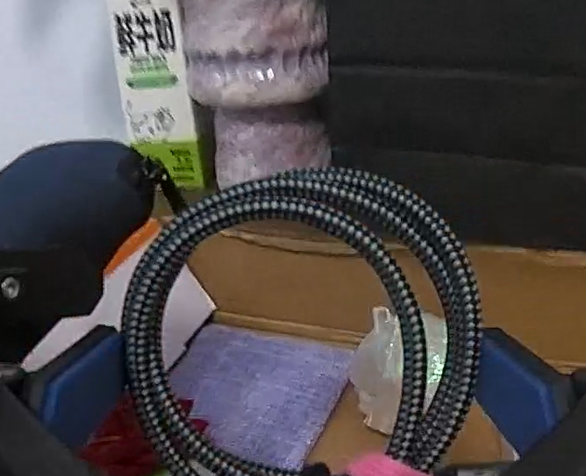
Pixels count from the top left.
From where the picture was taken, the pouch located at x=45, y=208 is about 17.4cm away.
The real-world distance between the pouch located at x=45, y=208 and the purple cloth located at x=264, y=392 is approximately 20.1cm.
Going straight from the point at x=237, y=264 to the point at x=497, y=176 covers 20.4cm.
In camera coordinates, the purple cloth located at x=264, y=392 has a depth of 34.5cm.
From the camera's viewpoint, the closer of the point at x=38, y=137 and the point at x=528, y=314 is the point at x=528, y=314.
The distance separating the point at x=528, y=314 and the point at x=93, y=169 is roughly 24.6cm.
